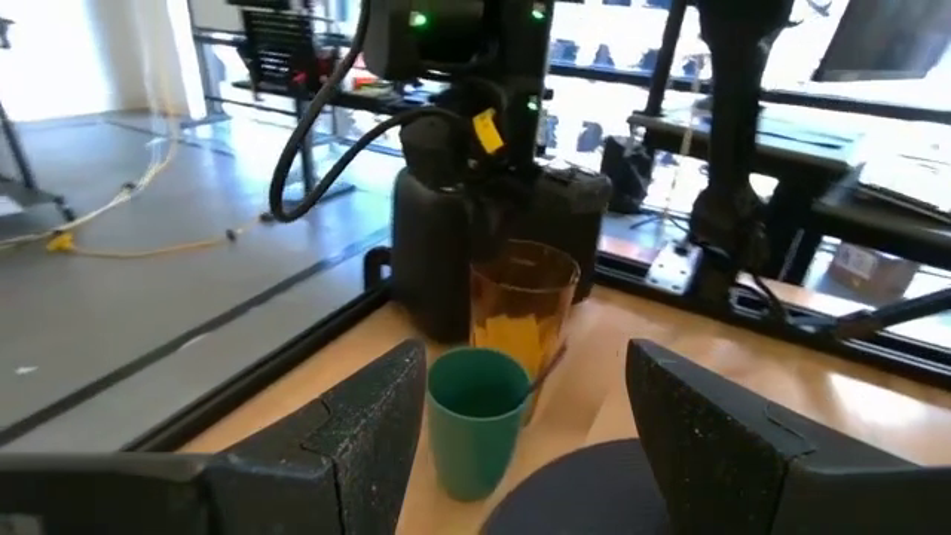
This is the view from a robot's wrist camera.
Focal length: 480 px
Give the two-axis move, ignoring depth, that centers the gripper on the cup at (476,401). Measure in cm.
Approximately 1.4 cm to the left and 17.9 cm down.

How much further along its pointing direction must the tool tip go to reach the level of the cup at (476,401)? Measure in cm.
23.9 cm more.

